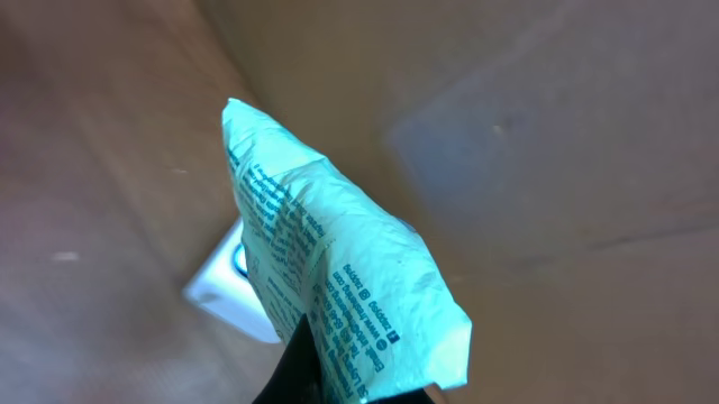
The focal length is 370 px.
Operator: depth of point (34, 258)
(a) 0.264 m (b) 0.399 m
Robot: a
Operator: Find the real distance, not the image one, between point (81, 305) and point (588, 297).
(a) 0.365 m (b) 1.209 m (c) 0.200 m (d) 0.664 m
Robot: a
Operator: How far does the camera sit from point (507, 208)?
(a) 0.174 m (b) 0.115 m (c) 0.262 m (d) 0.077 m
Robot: c
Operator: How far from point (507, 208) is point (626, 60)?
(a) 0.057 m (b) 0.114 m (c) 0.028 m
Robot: b
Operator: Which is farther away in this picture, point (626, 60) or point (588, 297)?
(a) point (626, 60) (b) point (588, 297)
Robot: b
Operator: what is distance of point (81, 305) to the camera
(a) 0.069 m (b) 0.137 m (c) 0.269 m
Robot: c
